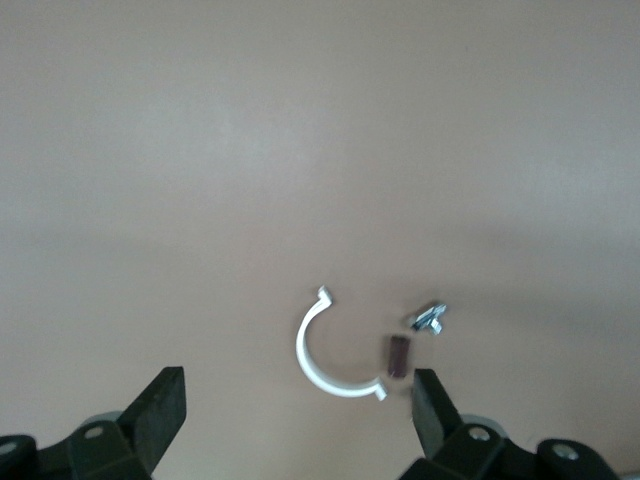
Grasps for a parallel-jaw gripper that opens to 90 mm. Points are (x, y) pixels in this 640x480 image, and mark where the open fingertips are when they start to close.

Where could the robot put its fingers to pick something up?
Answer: [[383, 353], [412, 356]]

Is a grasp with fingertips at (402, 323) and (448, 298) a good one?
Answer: Yes

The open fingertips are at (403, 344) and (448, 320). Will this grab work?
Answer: No

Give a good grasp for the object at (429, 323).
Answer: [[403, 324], [451, 304]]

